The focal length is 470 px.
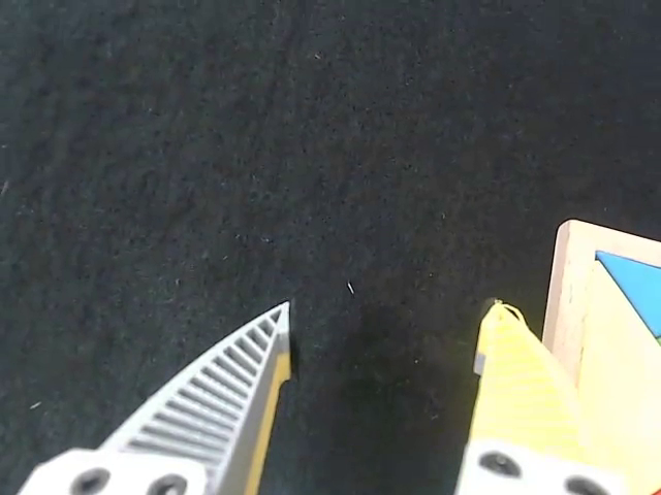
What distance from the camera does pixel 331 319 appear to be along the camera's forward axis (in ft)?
0.544

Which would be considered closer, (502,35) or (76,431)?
(76,431)

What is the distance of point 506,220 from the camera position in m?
0.178

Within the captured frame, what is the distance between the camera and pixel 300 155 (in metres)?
0.183

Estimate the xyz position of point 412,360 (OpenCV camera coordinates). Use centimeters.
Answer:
(3.2, 4.1, 16.3)

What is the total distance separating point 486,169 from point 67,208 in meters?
0.159

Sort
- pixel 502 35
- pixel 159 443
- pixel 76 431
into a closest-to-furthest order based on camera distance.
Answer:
pixel 159 443 < pixel 76 431 < pixel 502 35

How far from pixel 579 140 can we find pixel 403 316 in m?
0.102

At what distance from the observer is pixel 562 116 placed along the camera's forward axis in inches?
7.54

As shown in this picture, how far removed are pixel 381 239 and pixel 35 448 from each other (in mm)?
135

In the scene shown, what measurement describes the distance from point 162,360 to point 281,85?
0.115 meters

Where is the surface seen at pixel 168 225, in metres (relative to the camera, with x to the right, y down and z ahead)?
(-0.056, -0.006, 0.174)

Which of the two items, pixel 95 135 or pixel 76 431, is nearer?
pixel 76 431

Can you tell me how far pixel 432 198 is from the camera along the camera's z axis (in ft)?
0.590

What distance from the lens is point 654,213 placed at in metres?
0.181

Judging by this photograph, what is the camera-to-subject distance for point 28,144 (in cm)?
18.1

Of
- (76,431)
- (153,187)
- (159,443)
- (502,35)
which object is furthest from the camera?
(502,35)

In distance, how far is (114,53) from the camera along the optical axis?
194mm

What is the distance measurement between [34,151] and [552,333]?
0.653ft

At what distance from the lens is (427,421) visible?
6.22 inches

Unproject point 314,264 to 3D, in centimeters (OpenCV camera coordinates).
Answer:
(-0.2, 0.8, 17.1)

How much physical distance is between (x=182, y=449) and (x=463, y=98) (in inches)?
6.55

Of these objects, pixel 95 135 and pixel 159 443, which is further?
pixel 95 135
